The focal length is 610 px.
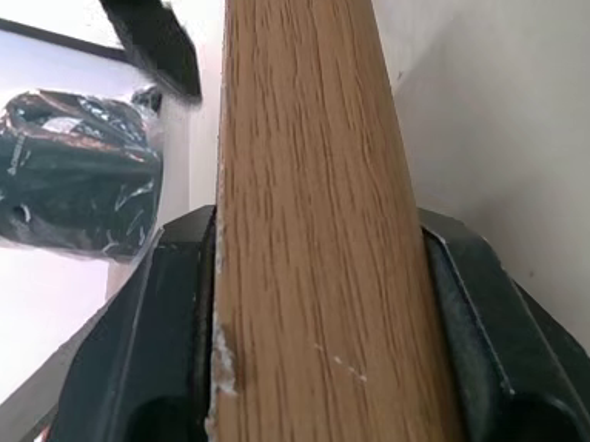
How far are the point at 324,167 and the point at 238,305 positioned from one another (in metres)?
0.024

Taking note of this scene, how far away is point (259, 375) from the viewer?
0.202 feet

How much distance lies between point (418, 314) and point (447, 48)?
0.124 m

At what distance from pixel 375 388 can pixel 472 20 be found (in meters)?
0.129

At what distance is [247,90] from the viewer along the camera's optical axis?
8.8 cm

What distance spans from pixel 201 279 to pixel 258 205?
0.011m

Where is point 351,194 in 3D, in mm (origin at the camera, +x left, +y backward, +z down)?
(-7, -77, -3)

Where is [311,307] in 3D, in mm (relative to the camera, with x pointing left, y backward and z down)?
(-2, -66, 9)

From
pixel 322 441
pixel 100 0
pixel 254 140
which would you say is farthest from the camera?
pixel 100 0

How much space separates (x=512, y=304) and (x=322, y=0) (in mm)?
66

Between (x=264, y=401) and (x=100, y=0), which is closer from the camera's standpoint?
(x=264, y=401)

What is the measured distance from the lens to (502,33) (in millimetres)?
149

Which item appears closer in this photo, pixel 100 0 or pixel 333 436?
pixel 333 436

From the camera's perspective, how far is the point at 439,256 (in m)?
0.075

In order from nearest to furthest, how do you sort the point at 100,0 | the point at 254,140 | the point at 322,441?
the point at 322,441 → the point at 254,140 → the point at 100,0

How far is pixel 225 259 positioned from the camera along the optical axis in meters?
0.068

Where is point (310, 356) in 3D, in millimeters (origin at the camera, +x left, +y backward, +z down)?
(-1, -63, 14)

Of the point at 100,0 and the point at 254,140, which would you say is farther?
the point at 100,0

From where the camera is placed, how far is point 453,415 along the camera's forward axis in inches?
2.47

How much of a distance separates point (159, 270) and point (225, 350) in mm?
13

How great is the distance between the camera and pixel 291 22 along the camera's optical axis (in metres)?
0.101

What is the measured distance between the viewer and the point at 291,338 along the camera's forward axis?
0.064 meters

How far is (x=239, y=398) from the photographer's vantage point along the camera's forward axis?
0.060 m
